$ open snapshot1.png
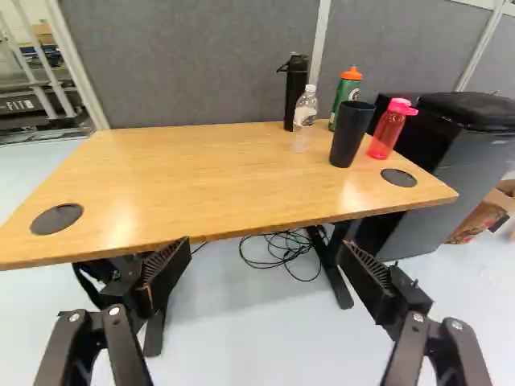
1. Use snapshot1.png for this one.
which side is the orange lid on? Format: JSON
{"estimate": "right"}
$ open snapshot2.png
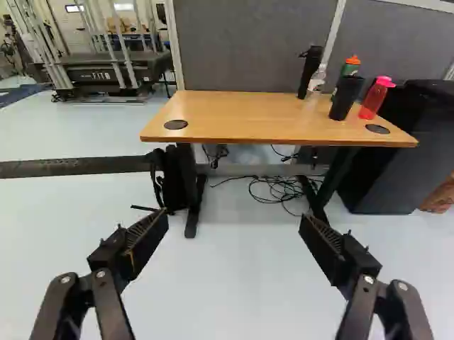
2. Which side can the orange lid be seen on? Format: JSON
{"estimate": "right"}
